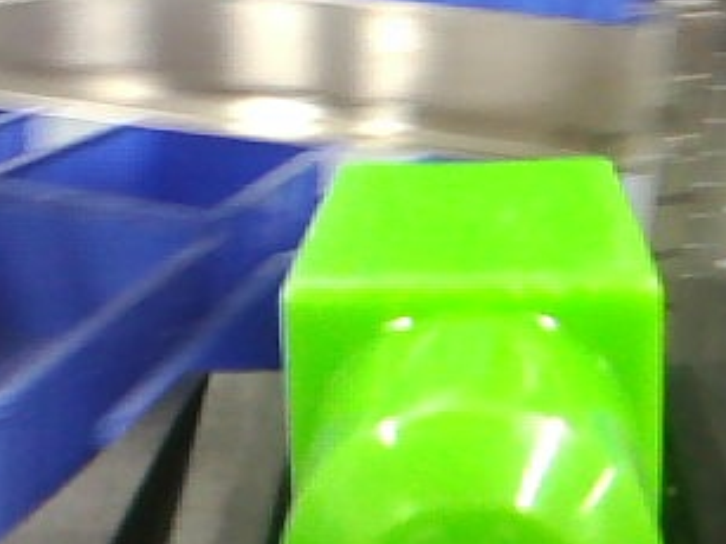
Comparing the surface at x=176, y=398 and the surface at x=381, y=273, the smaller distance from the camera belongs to the surface at x=381, y=273.
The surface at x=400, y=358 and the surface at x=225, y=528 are 2.1 centimeters apart.
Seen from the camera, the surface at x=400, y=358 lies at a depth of 9.5 centimeters.
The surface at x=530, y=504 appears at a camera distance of 8.6 centimeters.
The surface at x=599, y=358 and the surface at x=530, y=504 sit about 1.5 centimeters from each other.
